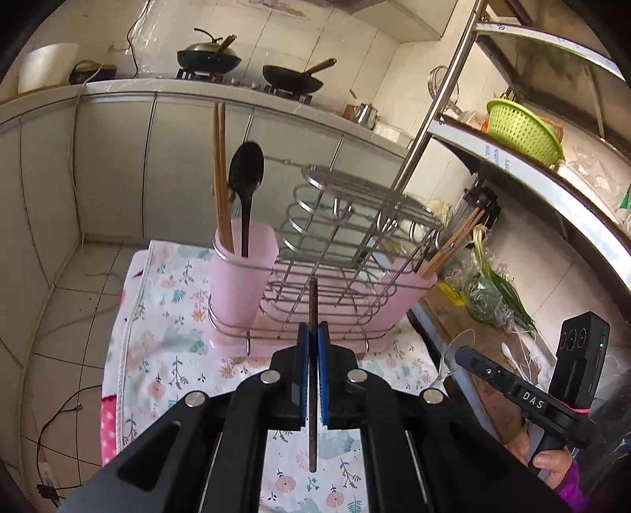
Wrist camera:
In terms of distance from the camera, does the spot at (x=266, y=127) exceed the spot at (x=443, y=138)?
yes
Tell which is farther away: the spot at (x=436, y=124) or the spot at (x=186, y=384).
the spot at (x=436, y=124)
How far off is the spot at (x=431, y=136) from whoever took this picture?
53.3 centimetres
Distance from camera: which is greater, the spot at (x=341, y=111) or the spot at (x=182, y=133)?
the spot at (x=341, y=111)
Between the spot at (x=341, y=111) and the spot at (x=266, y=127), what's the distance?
78.7 centimetres
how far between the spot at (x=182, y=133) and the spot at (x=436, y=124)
86.4 centimetres
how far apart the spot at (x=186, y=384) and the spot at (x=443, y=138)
71.3 centimetres
